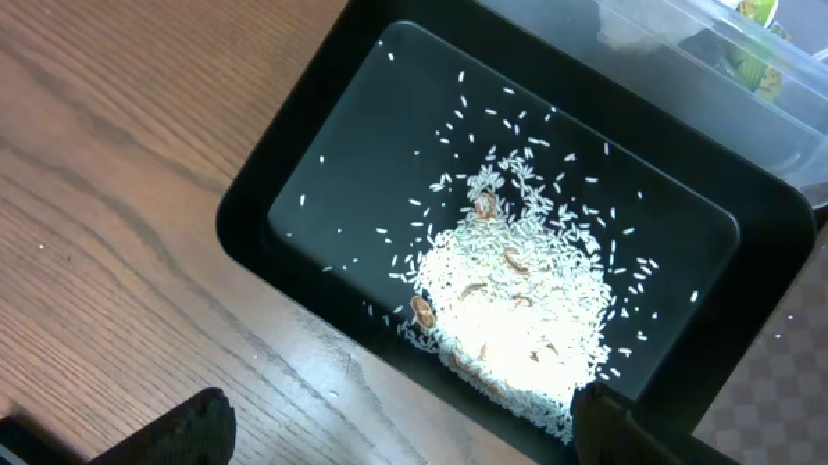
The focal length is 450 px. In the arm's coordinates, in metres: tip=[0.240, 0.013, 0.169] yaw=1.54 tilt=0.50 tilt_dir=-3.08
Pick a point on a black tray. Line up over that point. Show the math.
Black tray: pixel (723, 224)
Spot straight below the gripper: (409, 319)
Offset right in the image ≈ 0.184 m
Offset up in the image ≈ 0.060 m
Image right, in the arm's axes = (cos(yaw), sin(yaw)) = (cos(1.54), sin(1.54)) = (0.031, 1.000)
Image up, in the arm's axes = (-sin(yaw), cos(yaw)) = (-1.000, 0.031)
Move = offset right · image right + offset up · image up = 0.184 · (0.031, 1.000) + 0.060 · (-1.000, 0.031) = (-0.054, 0.186) m
Target = tip + move = (0.240, 0.013) + (-0.054, 0.186) = (0.186, 0.199) m
Length of the move = √((-0.054)² + 0.186²) = 0.194 m
Lined up already (within 0.02 m)? 0.194 ≥ 0.02, so no
